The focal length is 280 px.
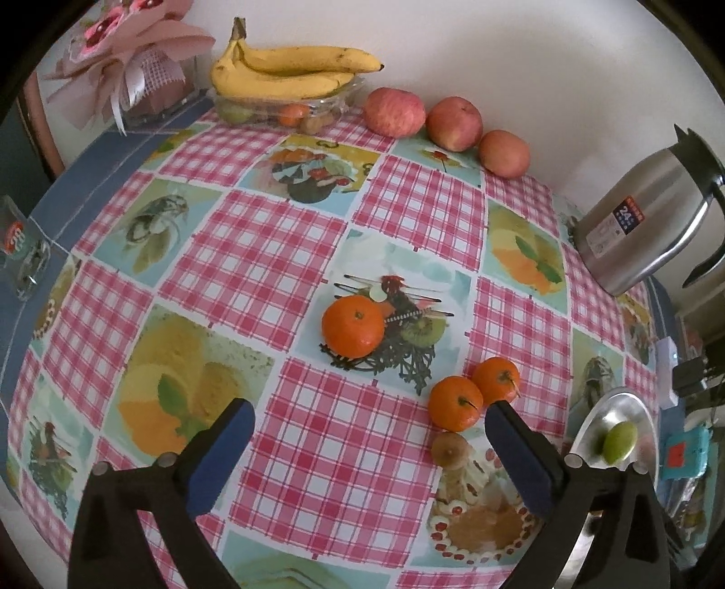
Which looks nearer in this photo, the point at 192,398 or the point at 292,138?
the point at 192,398

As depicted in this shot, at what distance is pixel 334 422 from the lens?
0.171 m

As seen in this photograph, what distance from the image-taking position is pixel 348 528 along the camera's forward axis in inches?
5.62

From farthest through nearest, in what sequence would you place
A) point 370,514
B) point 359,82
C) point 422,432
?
1. point 359,82
2. point 422,432
3. point 370,514

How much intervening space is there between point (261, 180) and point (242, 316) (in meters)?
0.144

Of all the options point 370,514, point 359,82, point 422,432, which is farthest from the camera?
point 359,82

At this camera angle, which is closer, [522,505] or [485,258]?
[522,505]

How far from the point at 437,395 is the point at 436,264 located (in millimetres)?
116

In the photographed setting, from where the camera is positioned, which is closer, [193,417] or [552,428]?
[193,417]

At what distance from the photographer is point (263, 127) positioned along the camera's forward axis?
0.276 m

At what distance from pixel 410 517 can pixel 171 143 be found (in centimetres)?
47.7

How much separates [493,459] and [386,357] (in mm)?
116

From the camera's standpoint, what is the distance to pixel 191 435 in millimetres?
147

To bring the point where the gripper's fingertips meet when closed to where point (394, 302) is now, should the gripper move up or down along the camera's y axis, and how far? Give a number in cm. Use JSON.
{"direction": "up", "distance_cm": 4.7}

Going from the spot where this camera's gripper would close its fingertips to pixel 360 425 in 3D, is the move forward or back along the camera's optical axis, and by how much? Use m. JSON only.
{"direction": "forward", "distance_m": 0.042}

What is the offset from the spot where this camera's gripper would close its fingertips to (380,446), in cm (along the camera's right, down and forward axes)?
(0.9, 4.9, 3.9)

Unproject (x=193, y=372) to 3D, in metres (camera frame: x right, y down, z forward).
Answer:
(-0.120, 0.037, 0.163)

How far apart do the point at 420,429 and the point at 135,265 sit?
273 millimetres

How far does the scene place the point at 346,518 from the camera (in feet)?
0.478

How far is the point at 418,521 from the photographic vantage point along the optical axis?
0.497ft

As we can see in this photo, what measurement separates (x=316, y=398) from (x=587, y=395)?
26.3 cm

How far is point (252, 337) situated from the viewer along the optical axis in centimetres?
18.1

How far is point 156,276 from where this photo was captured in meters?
0.182

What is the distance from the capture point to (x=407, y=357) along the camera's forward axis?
0.197 metres

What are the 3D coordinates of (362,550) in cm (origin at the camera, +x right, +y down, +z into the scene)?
(-0.3, 15.3, 13.7)

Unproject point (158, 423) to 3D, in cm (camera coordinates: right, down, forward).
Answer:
(-14.6, 7.3, 14.4)

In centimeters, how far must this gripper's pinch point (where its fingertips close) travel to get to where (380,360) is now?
6.3
